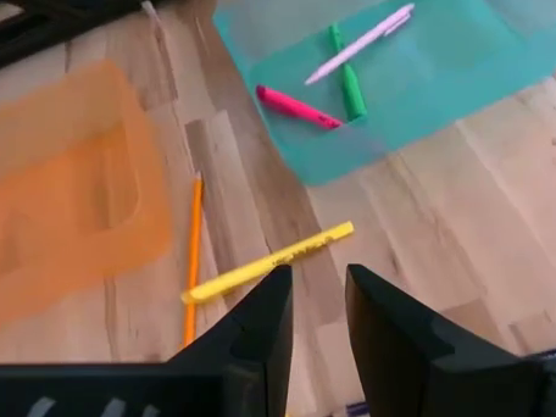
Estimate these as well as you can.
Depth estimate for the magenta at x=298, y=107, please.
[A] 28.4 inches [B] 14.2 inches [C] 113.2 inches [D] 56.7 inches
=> B
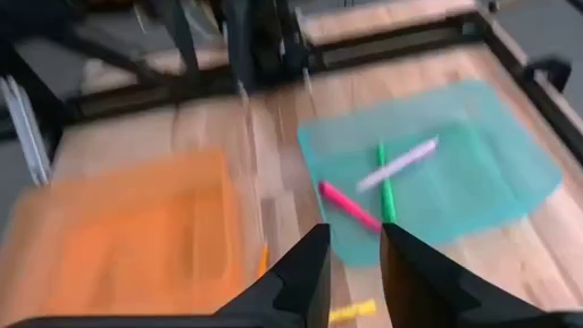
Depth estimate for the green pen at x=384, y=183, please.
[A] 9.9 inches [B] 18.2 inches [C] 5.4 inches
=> B
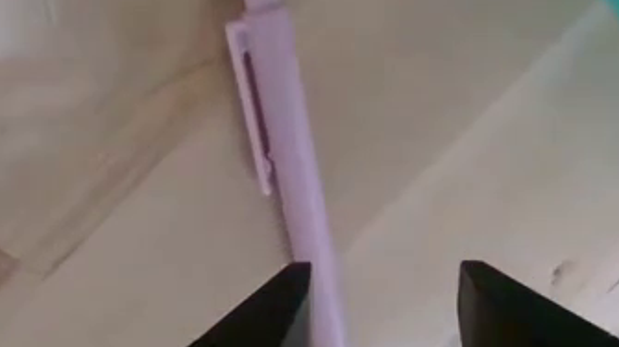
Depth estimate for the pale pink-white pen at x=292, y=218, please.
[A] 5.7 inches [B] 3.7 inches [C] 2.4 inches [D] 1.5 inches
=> A
